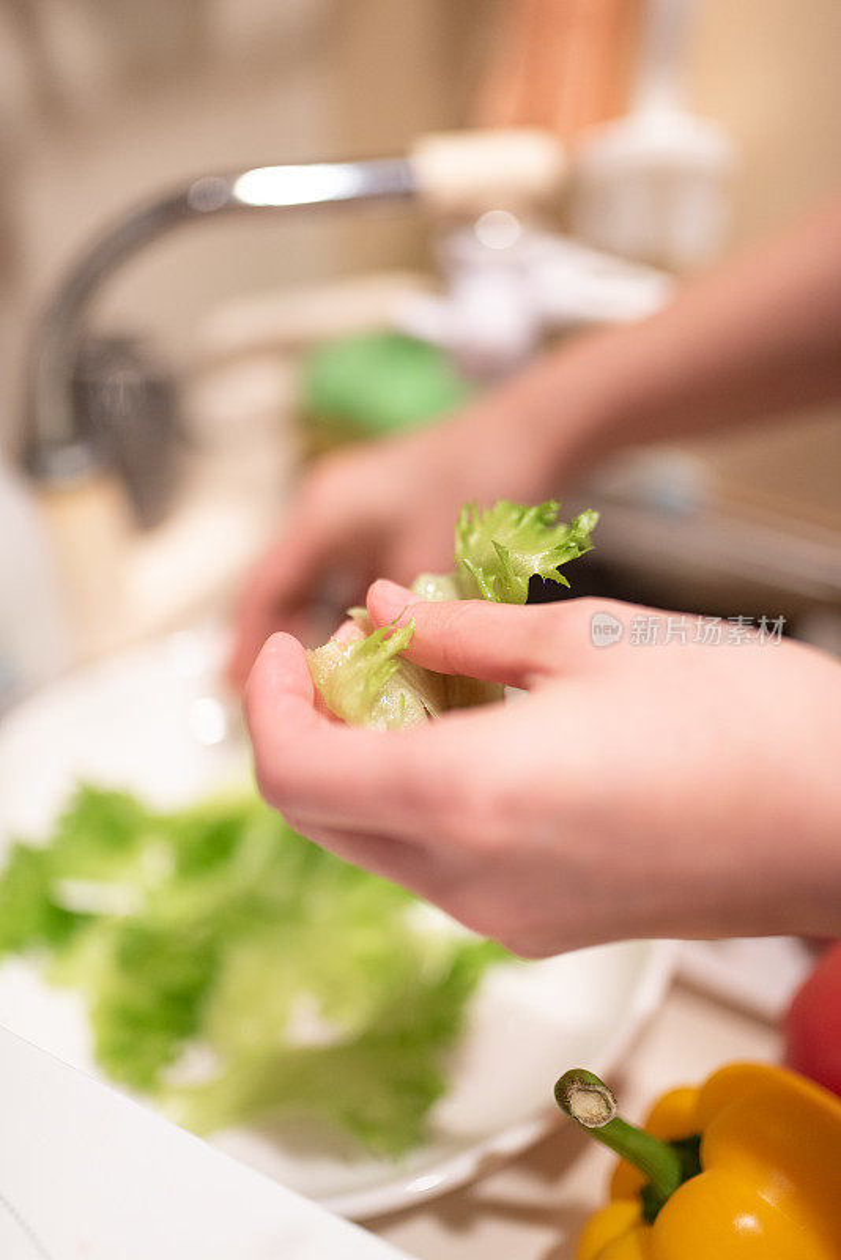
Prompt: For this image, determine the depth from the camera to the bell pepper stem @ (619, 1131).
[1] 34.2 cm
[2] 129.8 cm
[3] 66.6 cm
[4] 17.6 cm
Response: 1

